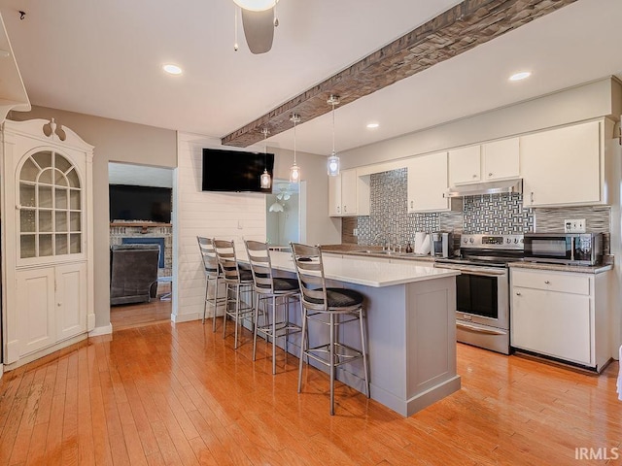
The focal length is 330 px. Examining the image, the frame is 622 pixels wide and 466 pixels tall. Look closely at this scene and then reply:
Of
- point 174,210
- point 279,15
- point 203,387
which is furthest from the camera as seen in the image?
point 174,210

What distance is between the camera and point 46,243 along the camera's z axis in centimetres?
337

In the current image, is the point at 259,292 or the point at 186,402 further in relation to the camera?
the point at 259,292

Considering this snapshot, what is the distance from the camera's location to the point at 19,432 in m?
2.03

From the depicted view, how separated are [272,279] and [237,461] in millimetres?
1420

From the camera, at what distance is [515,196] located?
374cm

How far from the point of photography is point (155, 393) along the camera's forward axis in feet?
8.23

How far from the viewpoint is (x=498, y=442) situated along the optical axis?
1.92 meters

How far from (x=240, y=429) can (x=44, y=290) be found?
2.58 meters

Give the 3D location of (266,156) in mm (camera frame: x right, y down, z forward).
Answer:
(-665, -1148, 5016)

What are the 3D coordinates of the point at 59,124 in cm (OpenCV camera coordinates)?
(-277, -119, 367)

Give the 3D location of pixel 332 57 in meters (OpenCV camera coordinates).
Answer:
(0.17, -1.33, 2.53)

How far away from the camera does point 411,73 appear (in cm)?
253

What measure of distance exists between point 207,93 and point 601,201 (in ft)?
12.2

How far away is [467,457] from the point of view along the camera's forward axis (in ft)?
5.87

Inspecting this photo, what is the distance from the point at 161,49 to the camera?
2.42 m

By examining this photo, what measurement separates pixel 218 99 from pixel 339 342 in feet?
8.54

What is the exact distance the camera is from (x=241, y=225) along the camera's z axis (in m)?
5.04

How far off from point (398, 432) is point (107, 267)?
3659 mm

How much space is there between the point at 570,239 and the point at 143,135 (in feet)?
15.8

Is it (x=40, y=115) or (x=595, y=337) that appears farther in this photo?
(x=40, y=115)

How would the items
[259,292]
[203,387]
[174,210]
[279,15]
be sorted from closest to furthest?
[279,15]
[203,387]
[259,292]
[174,210]

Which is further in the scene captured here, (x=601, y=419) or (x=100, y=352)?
(x=100, y=352)
